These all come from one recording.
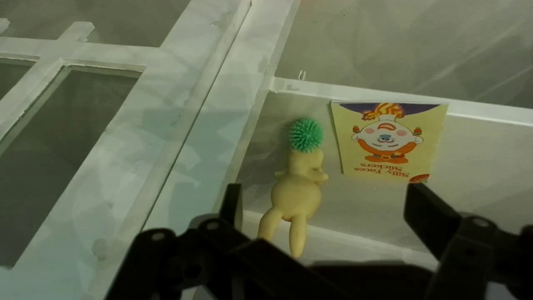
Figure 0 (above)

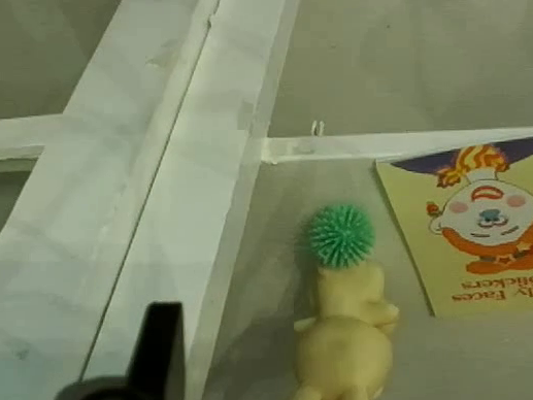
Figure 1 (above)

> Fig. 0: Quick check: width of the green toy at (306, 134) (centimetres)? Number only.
4
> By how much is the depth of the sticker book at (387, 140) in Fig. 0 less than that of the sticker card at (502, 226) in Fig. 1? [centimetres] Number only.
10
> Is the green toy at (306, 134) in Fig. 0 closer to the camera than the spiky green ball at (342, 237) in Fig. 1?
Yes.
